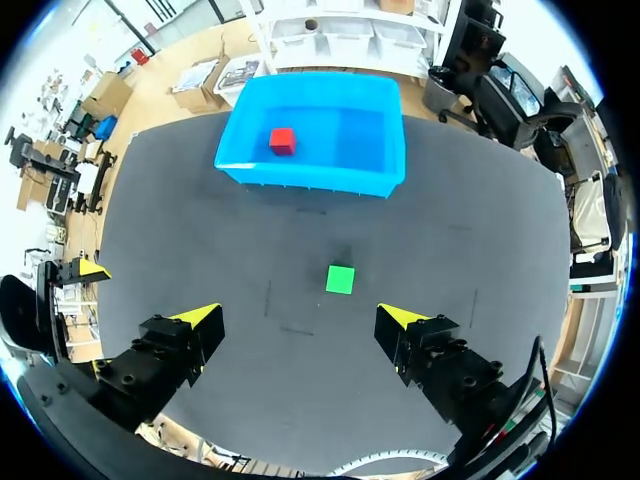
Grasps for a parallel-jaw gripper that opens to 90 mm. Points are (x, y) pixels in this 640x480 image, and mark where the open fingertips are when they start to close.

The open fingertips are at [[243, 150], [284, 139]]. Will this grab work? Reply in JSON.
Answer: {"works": false, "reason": "finger_hits_object"}

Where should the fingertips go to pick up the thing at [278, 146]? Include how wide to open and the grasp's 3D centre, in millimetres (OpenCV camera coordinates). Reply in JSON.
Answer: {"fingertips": [[268, 145], [302, 145]], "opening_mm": 53, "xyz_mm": [-34, -131, 292]}

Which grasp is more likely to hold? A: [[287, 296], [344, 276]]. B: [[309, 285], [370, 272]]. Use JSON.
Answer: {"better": "B", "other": "finger_hits_object"}

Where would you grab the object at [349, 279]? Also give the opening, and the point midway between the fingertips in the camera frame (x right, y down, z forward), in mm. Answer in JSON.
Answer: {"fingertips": [[320, 275], [360, 281]], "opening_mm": 49, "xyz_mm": [39, 55, 251]}

